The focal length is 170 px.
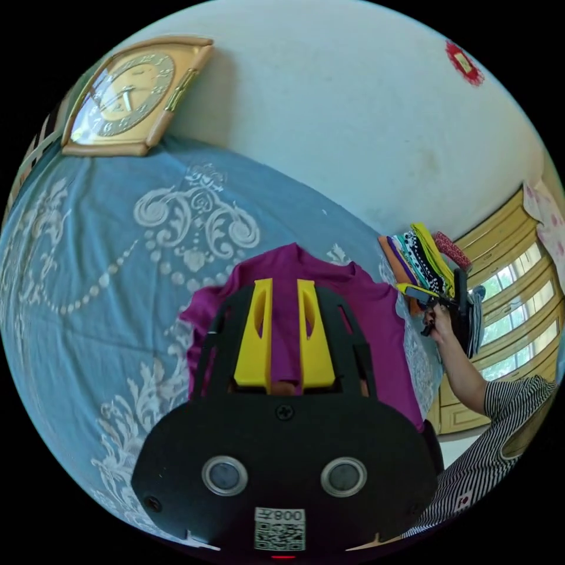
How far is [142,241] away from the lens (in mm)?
228

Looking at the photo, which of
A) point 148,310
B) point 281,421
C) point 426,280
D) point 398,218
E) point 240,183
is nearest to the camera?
point 281,421

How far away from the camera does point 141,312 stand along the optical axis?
193 millimetres

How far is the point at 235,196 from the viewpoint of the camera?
0.400 metres

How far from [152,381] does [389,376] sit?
2.102ft

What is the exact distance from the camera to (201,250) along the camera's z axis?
293 millimetres

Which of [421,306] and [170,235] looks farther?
[421,306]

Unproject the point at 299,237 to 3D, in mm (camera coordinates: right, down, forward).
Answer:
(46, -147, 472)

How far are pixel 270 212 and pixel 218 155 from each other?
30.4 centimetres

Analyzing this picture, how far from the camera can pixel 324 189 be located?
705mm

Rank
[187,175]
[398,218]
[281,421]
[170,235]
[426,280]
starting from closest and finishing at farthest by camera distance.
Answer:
[281,421] < [170,235] < [187,175] < [426,280] < [398,218]

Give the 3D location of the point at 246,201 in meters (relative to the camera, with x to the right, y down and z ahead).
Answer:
(-0.105, -0.237, 0.415)

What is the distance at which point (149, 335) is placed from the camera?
7.41 inches

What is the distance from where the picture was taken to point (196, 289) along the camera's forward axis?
0.853 feet

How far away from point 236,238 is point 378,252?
0.813 metres

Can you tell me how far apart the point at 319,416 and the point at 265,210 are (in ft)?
1.574

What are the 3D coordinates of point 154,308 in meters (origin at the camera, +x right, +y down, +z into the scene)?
(-0.201, 0.033, 0.208)

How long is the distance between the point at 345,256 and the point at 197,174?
1.827 feet

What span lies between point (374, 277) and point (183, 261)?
0.704m

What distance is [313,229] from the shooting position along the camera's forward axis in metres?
0.536

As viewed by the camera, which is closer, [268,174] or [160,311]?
[160,311]

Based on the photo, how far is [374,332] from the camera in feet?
1.610

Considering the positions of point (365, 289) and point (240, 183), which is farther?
point (365, 289)
